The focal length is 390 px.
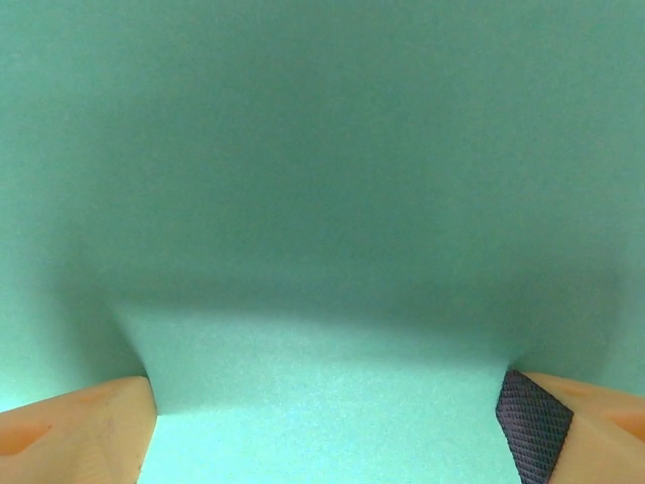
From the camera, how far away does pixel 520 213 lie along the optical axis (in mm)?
74

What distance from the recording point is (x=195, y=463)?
0.330ft

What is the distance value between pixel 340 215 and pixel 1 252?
0.068 m

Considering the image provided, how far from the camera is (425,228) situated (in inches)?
2.96

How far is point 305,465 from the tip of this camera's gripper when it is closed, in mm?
24

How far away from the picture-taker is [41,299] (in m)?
0.082

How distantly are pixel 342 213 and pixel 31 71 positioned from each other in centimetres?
5.8

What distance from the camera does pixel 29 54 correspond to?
0.064m

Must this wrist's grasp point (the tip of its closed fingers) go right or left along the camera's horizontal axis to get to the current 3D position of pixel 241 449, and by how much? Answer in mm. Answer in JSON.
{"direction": "left", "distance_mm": 22}

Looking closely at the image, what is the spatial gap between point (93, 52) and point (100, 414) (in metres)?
0.063

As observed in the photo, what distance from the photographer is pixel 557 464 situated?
73 mm

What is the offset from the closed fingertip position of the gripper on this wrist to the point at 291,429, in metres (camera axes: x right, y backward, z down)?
(-0.009, -0.002, 0.010)

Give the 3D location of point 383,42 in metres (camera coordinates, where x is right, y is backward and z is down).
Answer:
(0.009, -0.063, -0.032)

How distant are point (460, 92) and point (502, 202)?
22mm

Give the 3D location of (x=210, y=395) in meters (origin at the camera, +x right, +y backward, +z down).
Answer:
(-0.027, -0.092, 0.036)

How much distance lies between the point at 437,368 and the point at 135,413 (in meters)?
0.067

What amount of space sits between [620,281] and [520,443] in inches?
1.60

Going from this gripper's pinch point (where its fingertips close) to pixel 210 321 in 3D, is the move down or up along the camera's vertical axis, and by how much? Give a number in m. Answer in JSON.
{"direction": "up", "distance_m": 0.019}

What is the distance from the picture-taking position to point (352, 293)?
3.18 inches

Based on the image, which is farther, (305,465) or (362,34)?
(305,465)

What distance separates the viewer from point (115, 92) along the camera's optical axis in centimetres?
6.6

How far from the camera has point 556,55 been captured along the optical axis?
0.063 metres

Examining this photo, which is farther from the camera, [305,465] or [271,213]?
[305,465]

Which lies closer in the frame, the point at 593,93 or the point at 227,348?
the point at 593,93

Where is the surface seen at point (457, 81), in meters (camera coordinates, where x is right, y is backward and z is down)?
(0.022, -0.065, -0.027)
